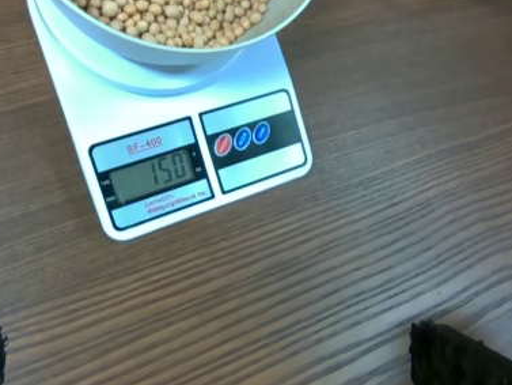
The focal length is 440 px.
Q1. I'd like to know the width of the display at column 160, row 172.
A1. 2.1 cm

Q2. how long is the display at column 160, row 172 actually, not in the image
A2. 5.1 cm

Q3. Give the depth of the display at column 160, row 172 relative to the camera.
A3. 28.0 cm

Q4. which one is more distant the scale at column 188, row 135 or the white bowl at column 152, row 56
A4. the scale

